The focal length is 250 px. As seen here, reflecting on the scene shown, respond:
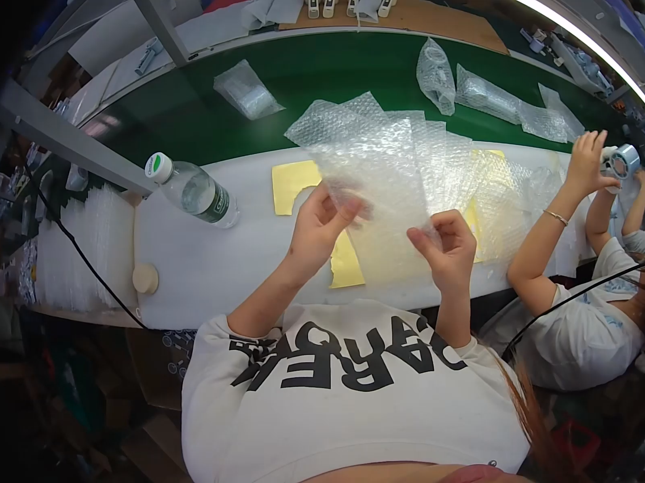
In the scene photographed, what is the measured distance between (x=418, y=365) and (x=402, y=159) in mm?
212

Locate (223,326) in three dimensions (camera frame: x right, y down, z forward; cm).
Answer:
(-14.4, 11.9, 32.0)

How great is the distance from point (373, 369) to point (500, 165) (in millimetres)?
498

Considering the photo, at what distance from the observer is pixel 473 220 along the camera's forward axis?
1.362 feet

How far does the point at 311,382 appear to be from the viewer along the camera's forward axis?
0.210 meters

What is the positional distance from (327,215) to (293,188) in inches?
6.94

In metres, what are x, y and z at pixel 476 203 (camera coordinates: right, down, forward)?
(0.291, -0.075, 0.403)

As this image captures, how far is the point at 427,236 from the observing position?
25.6cm

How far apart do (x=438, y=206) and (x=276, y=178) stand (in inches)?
11.63

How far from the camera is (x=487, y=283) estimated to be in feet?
1.316

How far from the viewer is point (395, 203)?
0.799ft

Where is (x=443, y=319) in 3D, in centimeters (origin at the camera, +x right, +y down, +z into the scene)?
(16.0, 10.6, 29.3)

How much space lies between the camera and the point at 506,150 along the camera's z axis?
433mm

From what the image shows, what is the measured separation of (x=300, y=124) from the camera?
466 mm

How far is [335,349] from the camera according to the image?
253mm

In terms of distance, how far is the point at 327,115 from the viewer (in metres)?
0.454
